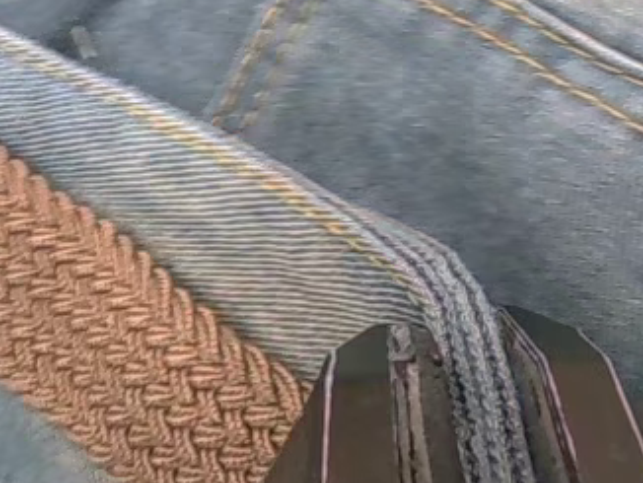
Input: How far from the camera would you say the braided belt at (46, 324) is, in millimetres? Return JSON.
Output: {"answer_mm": 113}
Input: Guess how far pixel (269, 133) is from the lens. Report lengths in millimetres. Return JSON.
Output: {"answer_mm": 125}
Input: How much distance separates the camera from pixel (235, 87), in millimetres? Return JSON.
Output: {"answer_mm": 129}
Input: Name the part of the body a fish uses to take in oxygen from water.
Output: A fish uses its gills to take in oxygen from water.
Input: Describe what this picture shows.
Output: A close-up of blue denim with yellow-orange stitching, a tan braided strap at the lower left, and dark gripper jaws around a folded denim edge at the bottom.
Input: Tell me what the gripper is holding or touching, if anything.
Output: The gripper has a folded edge of the denim between its jaws.
